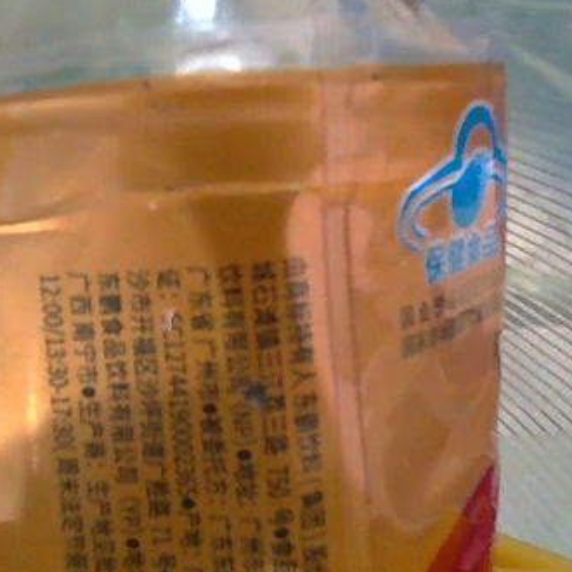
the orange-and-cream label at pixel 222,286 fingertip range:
0.056 meters.
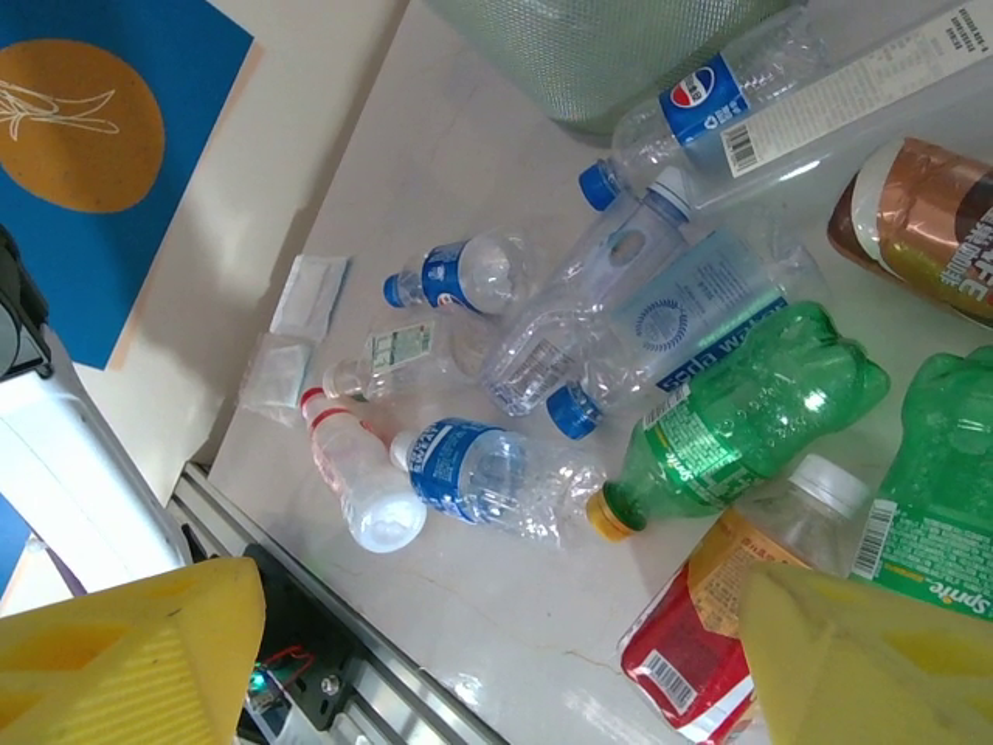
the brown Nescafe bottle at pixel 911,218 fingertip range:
0.257 meters.
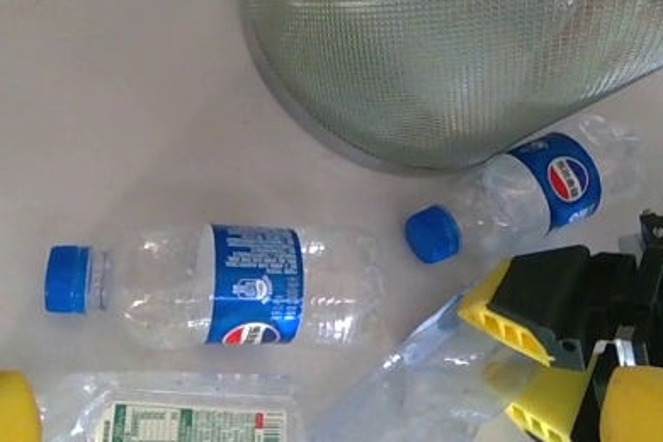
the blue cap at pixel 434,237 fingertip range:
0.288 meters.
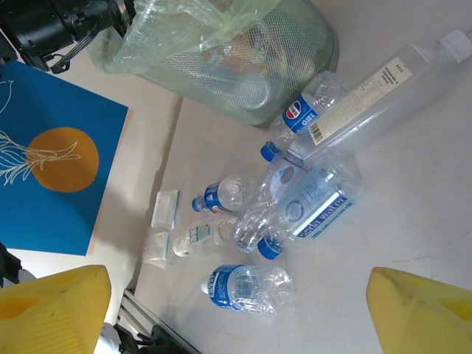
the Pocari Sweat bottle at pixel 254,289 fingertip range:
0.341 meters.
